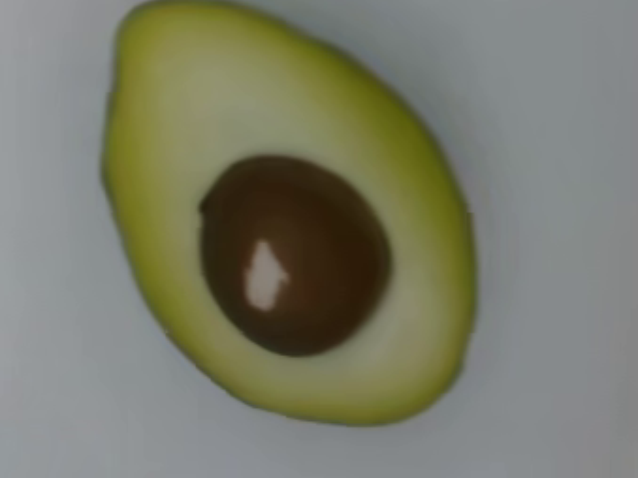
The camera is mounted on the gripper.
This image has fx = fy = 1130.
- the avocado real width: 6.8 cm
